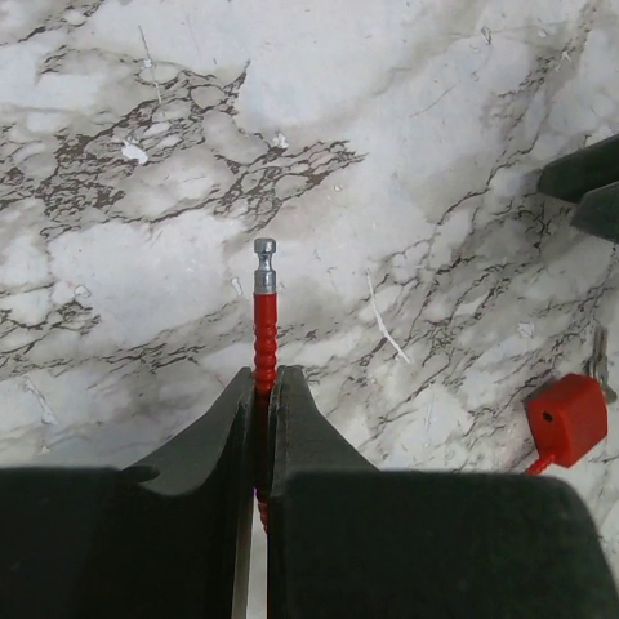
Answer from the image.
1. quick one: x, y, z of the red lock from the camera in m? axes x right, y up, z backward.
(0.122, -0.044, -0.222)
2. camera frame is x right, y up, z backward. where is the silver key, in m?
(0.162, -0.025, -0.265)
